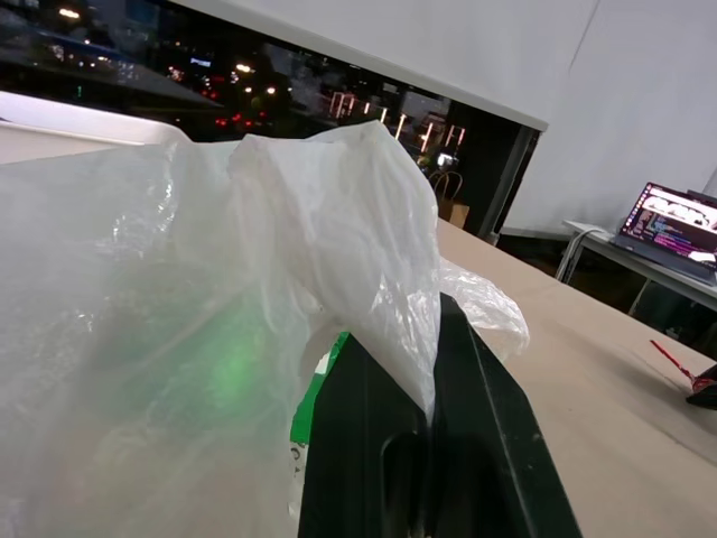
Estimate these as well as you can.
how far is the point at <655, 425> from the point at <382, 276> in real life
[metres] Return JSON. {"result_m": 0.389}
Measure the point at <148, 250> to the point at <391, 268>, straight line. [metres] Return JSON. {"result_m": 0.067}
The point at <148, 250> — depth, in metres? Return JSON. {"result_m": 0.105}
